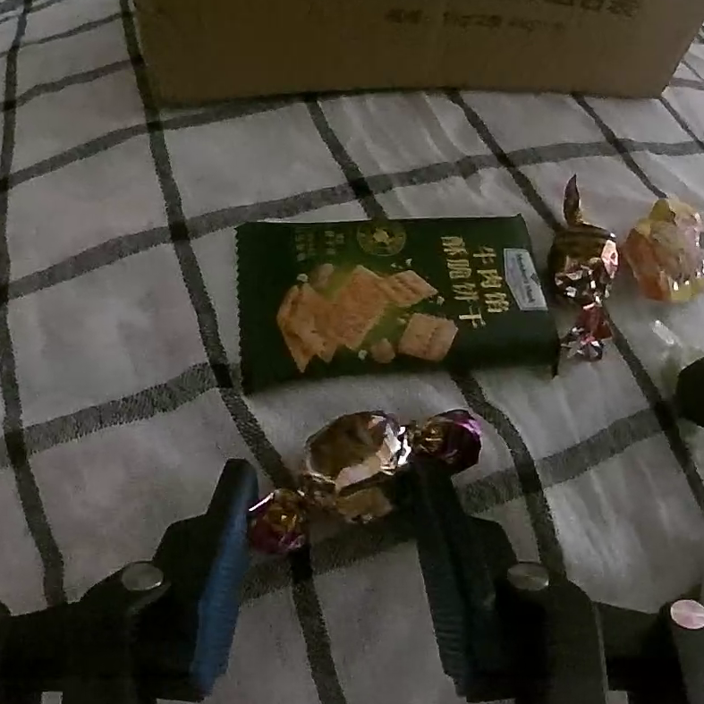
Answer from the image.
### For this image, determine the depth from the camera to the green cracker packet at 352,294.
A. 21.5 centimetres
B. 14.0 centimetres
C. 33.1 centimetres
B. 14.0 centimetres

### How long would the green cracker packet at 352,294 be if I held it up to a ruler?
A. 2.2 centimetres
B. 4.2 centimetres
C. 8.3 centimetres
C. 8.3 centimetres

